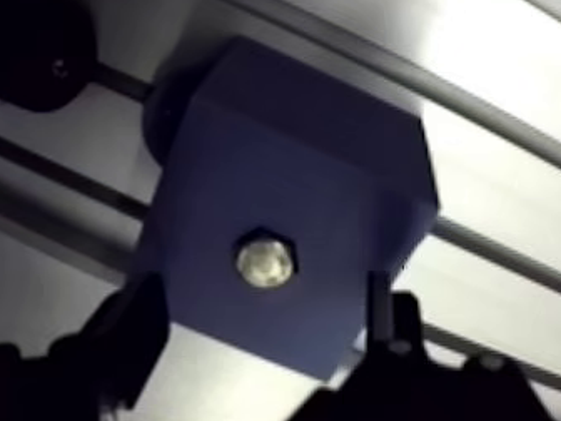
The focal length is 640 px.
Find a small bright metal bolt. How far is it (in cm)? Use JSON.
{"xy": [264, 259], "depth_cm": 18.2}
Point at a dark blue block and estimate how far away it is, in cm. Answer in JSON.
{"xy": [299, 161], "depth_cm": 17.1}
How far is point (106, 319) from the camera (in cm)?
14.4
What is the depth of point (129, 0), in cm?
21.3
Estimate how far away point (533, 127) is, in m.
0.248
